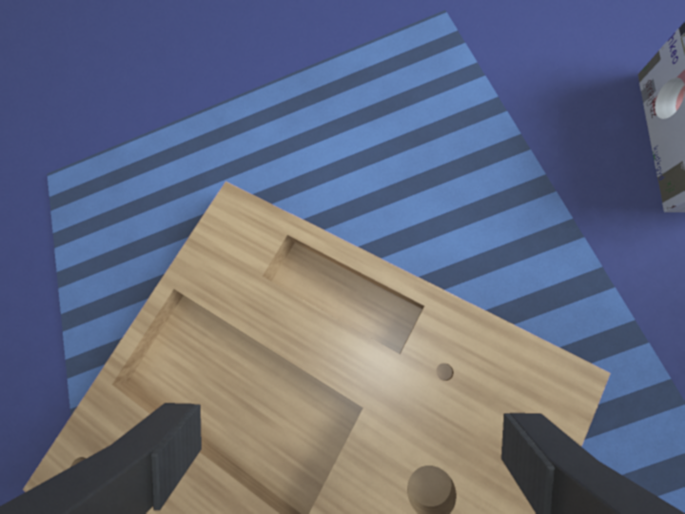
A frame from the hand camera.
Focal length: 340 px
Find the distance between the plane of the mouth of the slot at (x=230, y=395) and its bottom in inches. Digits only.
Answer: 0.4
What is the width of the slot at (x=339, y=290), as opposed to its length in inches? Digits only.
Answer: 0.9
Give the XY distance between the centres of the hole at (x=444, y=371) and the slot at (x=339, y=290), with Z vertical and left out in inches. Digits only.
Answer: 2.1
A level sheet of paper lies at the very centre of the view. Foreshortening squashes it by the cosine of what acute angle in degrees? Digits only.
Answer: 17
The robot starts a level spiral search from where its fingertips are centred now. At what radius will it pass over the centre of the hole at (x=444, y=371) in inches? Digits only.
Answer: 1.3
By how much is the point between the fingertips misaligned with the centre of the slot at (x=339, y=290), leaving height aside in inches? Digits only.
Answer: 1.8
